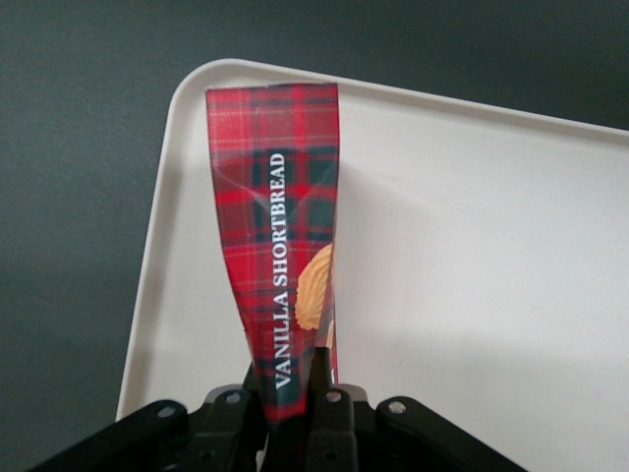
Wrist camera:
nearer the camera? the tray seen at 472,245 or the box seen at 280,226 In the comparison between the tray seen at 472,245 and the box seen at 280,226, the closer to the camera is the box.
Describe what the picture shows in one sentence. A black gripper holds a red and green plaid package labeled "VANILLA SHORTBREAD" over a white tray on a dark surface.
Depth of pixel 287,430 from the viewer? Judging by eye, pixel 287,430 is 10.9 cm from the camera.
Where along the depth axis is pixel 205,194, counting from the camera? The camera's distance to pixel 205,194 comes out to 21.9 cm.
i need the depth for pixel 24,29 From the viewpoint of this photo, pixel 24,29 is 21.5 cm away.
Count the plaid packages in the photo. There is one plaid package.
